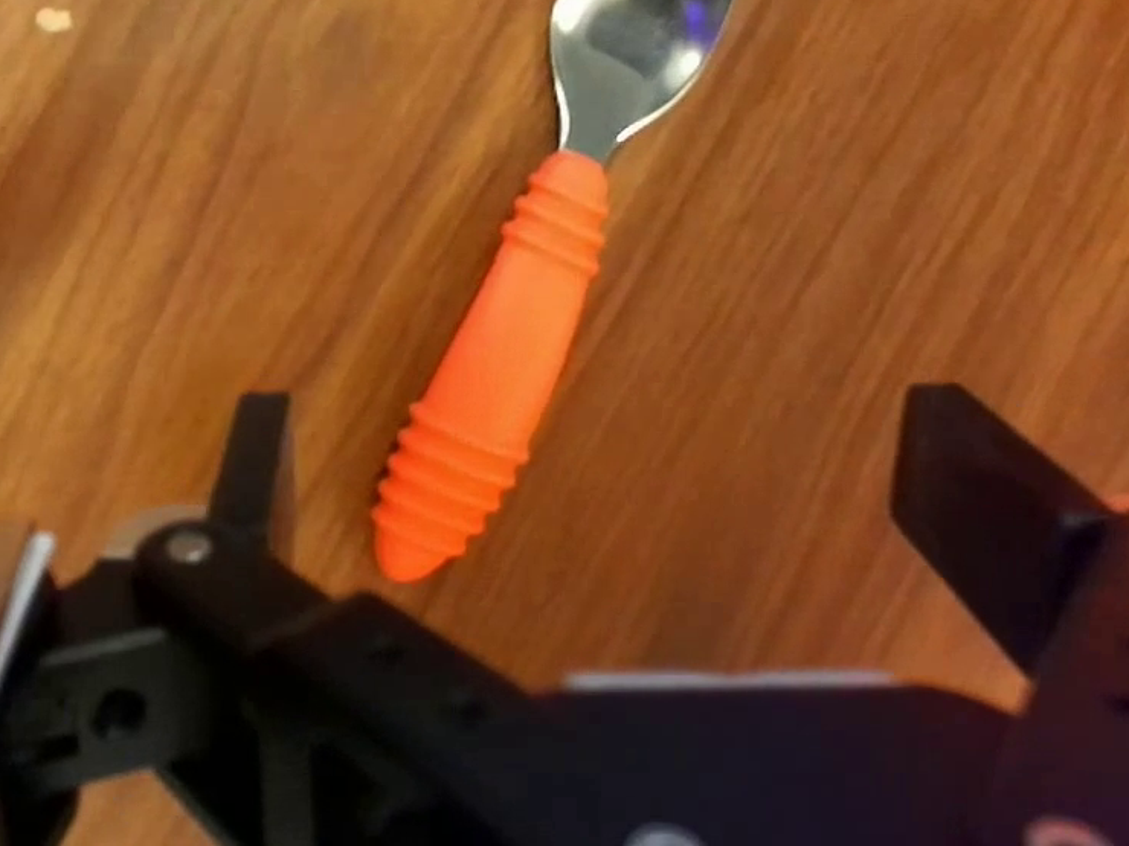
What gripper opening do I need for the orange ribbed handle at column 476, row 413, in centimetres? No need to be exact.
I'd put it at 2 centimetres.
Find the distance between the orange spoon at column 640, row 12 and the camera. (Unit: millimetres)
The depth is 202 millimetres.
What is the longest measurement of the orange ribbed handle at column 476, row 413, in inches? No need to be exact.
Around 3 inches, longest side.
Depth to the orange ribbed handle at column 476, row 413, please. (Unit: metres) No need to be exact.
0.20 metres from the camera.
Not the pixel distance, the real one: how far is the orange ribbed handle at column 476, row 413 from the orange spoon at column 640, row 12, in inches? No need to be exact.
Best guess: 3 inches.
